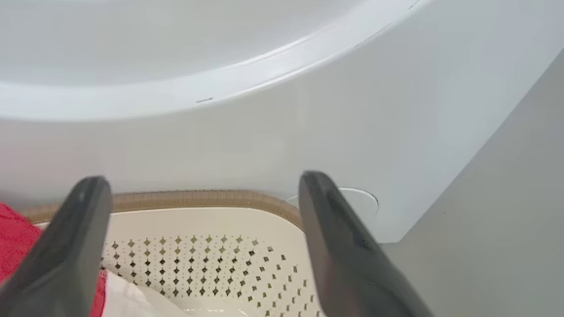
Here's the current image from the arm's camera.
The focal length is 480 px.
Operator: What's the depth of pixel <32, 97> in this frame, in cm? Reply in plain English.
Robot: From the lens, pixel <32, 97> is about 25.7 cm away.
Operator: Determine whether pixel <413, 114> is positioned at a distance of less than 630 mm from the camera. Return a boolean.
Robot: True
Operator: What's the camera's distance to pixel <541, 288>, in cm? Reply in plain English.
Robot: The depth of pixel <541, 288> is 53.4 cm.
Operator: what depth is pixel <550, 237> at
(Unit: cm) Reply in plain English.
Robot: The camera sees pixel <550, 237> at a depth of 57.3 cm.
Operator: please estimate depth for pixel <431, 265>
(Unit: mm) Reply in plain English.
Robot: The z-distance from the camera to pixel <431, 265> is 520 mm.
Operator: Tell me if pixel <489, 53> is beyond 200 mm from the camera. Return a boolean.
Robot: True
